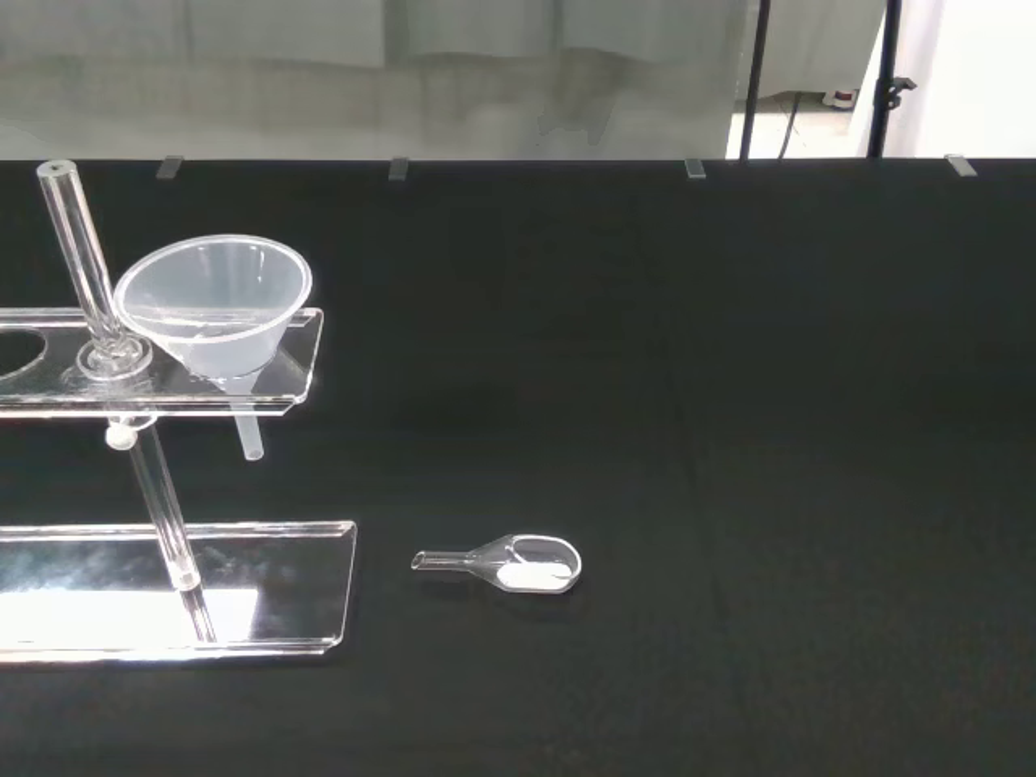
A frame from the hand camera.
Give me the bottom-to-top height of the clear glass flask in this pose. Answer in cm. I'd say 2.1cm.
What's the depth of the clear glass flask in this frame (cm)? Its depth is about 62.1cm.
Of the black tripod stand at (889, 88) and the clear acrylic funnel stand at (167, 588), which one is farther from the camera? That's the black tripod stand.
